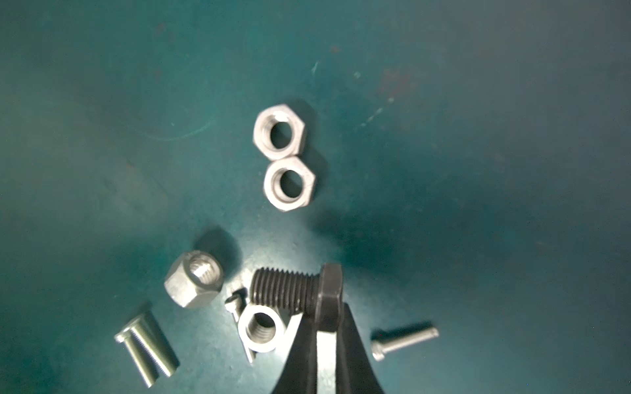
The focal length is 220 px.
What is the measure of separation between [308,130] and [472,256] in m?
0.107

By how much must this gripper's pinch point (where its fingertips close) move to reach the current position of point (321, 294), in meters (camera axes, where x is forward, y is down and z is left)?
(-0.019, -0.017, -0.001)

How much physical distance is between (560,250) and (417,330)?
8.3cm

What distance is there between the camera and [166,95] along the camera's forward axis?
124 mm

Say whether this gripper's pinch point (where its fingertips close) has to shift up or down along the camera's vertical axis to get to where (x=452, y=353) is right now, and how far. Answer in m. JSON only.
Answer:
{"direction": "down", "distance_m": 0.033}

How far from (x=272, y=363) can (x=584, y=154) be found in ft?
0.643

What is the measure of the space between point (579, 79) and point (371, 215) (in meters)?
0.120

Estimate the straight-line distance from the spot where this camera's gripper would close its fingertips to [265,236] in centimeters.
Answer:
5.1

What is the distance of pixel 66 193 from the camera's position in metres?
0.131

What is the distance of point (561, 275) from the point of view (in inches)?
4.52

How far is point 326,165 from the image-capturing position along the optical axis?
0.393 feet

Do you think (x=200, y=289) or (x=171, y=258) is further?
(x=171, y=258)

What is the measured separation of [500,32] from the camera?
11.1 cm

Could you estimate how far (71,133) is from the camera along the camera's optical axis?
0.129 metres

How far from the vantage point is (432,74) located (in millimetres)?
114

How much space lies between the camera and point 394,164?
0.117m

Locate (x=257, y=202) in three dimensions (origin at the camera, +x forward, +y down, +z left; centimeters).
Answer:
(12.4, 0.6, 3.6)

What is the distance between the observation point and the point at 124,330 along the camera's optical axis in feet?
0.417

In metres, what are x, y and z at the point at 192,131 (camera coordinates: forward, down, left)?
(0.124, -0.031, 0.073)

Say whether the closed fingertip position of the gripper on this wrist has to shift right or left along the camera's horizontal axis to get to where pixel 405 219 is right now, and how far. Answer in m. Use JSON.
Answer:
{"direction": "right", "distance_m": 0.045}

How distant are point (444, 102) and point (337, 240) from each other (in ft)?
0.287

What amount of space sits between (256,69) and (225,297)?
121 mm

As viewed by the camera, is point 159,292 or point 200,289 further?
point 159,292

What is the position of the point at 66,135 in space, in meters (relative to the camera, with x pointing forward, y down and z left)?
(0.129, -0.030, 0.150)
